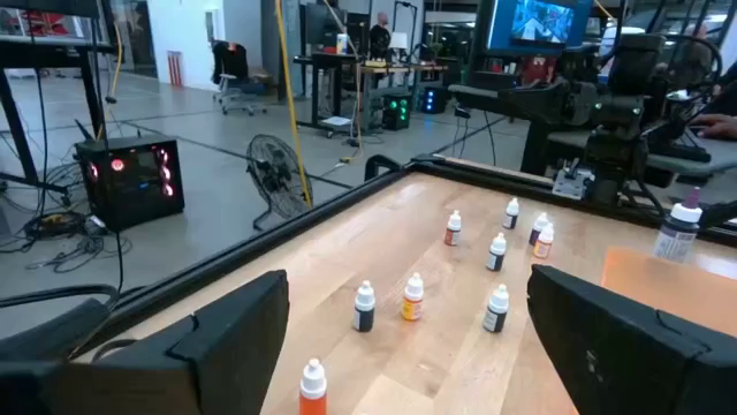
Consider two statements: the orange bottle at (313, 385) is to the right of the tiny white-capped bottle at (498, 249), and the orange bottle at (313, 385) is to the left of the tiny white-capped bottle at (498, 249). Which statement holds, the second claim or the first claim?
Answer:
the second claim
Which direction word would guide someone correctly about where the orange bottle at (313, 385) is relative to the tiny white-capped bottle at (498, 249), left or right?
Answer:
left
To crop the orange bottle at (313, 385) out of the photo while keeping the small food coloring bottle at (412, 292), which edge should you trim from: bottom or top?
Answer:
bottom
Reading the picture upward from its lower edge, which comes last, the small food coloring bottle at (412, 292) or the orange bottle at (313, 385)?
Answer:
the small food coloring bottle
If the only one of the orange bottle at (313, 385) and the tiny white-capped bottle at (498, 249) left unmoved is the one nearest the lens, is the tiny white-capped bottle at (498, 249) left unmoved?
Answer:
no
